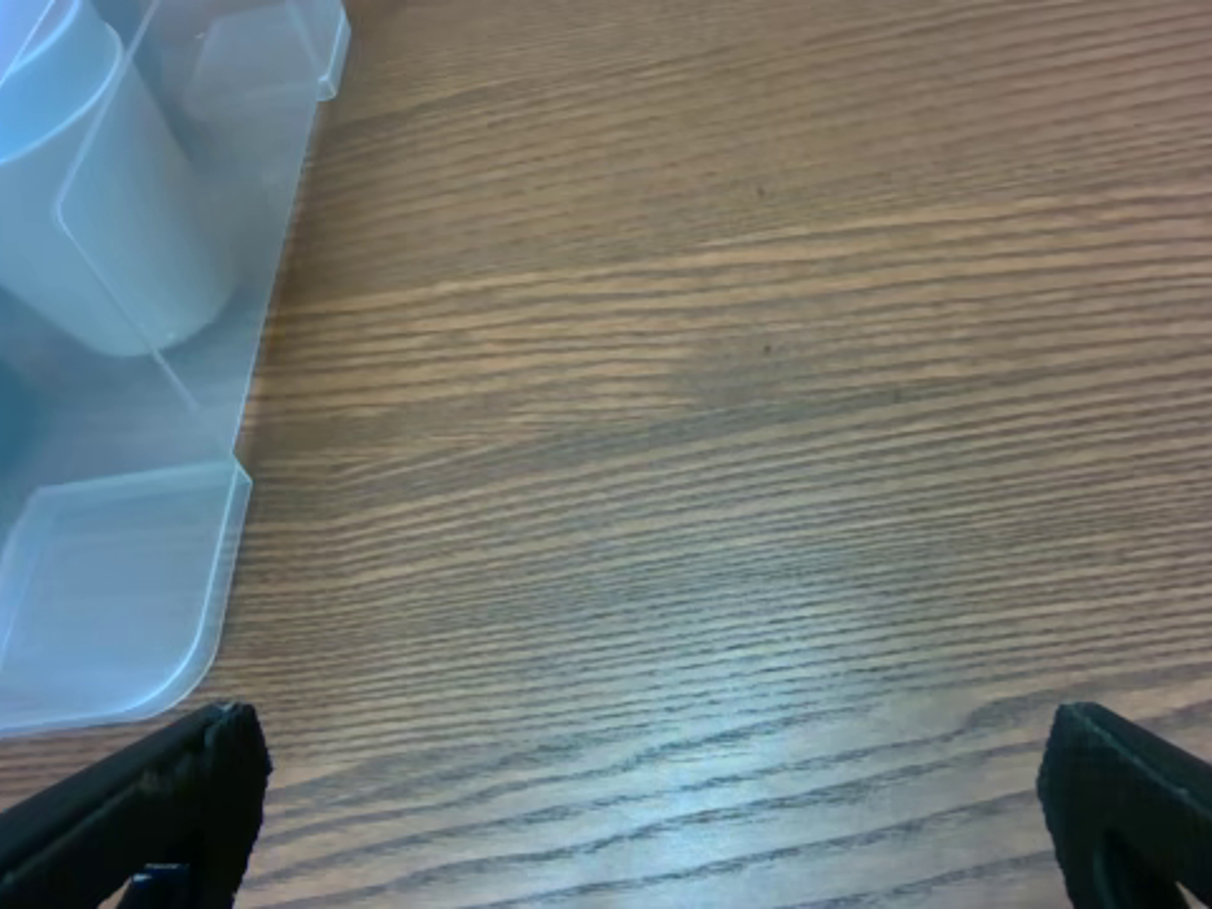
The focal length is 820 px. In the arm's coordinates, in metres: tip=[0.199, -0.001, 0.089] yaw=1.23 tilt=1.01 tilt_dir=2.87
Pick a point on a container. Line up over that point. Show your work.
Container: at (79, 130)
Spot straight below the gripper: (695, 859)
Offset right in the image ≈ -0.142 m
Offset up in the image ≈ 0.151 m
Image right, in the arm's axes = (cos(yaw), sin(yaw)) = (cos(1.23), sin(1.23)) = (0.334, 0.942)
Image up, in the arm's axes = (-sin(yaw), cos(yaw)) = (-0.942, 0.334)
Move = offset right × image right + offset up × image up = -0.142 × (0.334, 0.942) + 0.151 × (-0.942, 0.334) = (-0.190, -0.083) m
New position = tip + move = (0.199, -0.001) + (-0.190, -0.083) = (0.009, -0.084) m
Distance to move = √((-0.190)² + (-0.083)²) = 0.207 m
Lined up to begin with (within 0.02 m)? 0.207 ≥ 0.02, so no
